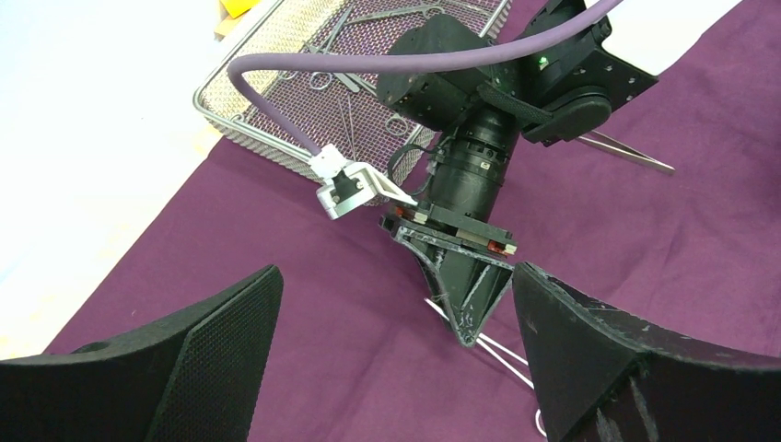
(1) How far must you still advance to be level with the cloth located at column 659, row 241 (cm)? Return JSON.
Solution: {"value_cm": 15.3}
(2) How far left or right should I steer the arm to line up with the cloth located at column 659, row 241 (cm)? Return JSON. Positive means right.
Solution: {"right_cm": 25.7}
